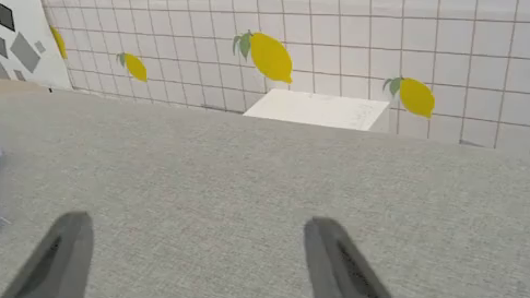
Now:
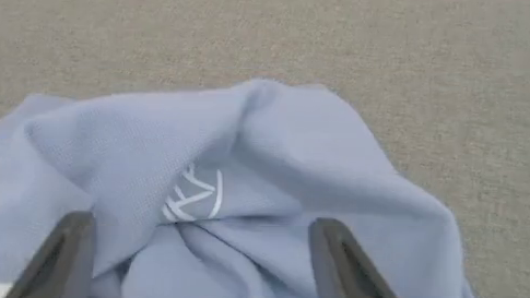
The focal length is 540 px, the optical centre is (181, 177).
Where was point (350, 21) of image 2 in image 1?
out of view
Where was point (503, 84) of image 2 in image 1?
out of view
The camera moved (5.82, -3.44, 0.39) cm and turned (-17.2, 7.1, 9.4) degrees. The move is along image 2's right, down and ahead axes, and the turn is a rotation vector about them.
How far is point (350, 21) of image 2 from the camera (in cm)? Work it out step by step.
Same point in image 1: out of view, so can't triangulate
Estimated depth ≈ 31.8 cm
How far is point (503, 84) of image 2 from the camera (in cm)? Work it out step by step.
Same point in image 1: out of view, so can't triangulate
Estimated depth ≈ 26.0 cm
